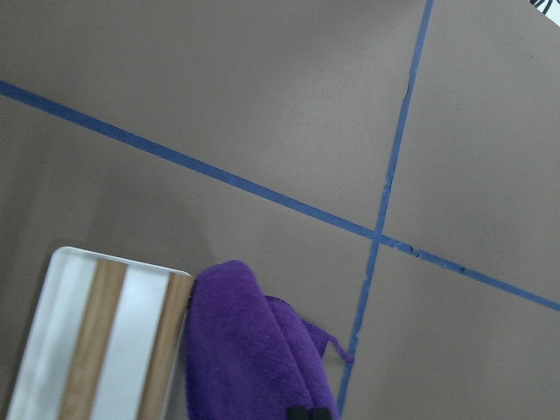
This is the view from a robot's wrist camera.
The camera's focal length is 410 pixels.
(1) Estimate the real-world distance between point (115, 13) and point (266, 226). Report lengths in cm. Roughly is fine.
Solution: 22 cm
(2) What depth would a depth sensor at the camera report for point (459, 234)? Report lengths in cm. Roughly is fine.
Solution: 49 cm
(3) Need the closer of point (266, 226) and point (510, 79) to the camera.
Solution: point (266, 226)
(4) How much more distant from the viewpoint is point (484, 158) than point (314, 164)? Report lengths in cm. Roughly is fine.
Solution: 10 cm
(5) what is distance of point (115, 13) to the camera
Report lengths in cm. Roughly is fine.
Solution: 34 cm
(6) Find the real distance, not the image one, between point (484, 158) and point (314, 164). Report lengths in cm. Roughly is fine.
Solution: 24 cm
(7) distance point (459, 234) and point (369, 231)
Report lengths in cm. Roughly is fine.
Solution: 13 cm
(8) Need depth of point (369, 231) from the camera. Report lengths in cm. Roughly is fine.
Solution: 43 cm
